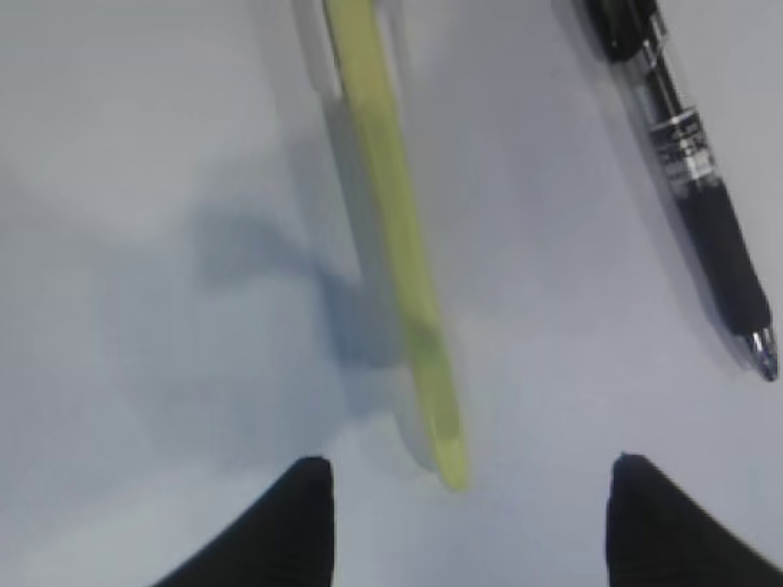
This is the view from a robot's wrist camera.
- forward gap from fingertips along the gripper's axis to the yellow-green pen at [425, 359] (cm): 4.6
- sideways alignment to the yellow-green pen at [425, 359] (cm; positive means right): -1.0
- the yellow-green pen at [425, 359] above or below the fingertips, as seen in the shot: above
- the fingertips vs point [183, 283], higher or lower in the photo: lower
